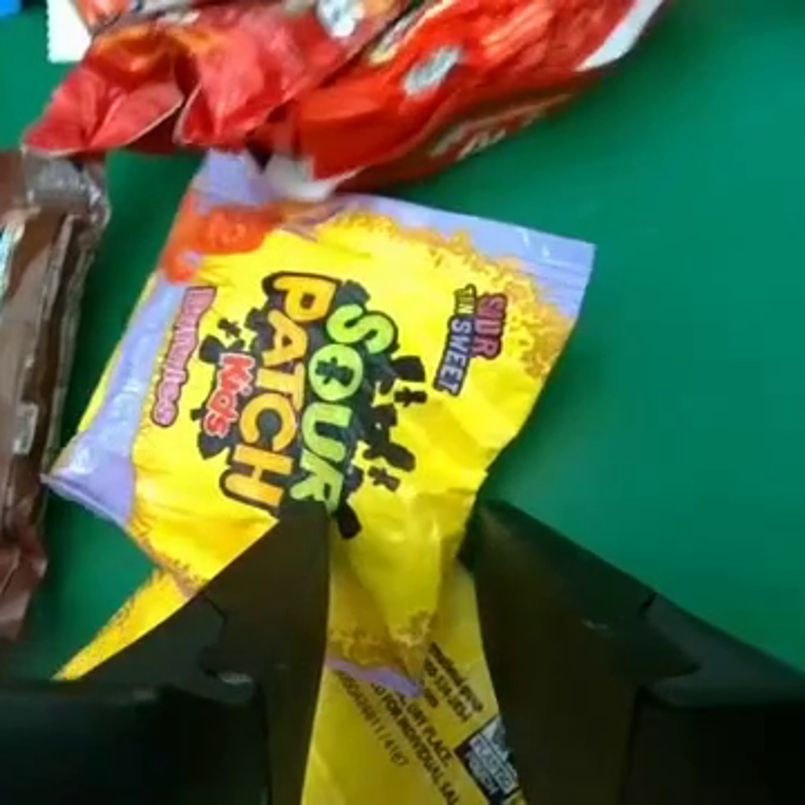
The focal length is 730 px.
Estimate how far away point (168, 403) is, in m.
0.12
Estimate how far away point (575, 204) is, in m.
0.12
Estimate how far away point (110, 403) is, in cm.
12.1
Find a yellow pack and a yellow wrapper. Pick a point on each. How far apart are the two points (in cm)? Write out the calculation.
Yellow pack: pixel (327, 372), depth ~ 10.9 cm
Yellow wrapper: pixel (401, 750), depth ~ 10.2 cm
Gap across the image ~ 5.5 cm
Depth gap = 10.9 - 10.2 = 0.7 cm
Total distance = sqrt(gap across the image**2 + depth gap**2) = sqrt(5.5**2 + 0.7**2) = 5.5 cm
